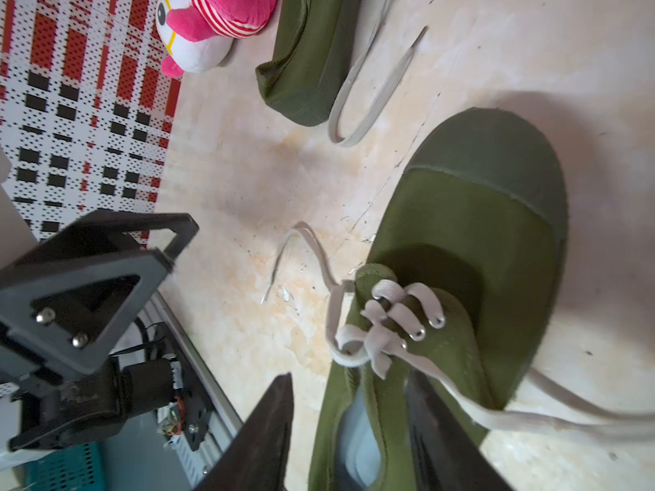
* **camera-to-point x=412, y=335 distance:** 13.7cm
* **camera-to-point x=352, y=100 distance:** 25.0cm
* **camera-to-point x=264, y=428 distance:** 7.2cm
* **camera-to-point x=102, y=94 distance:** 50.9cm
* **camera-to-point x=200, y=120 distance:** 45.6cm
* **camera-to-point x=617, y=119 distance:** 13.1cm
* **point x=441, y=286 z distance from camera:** 15.1cm
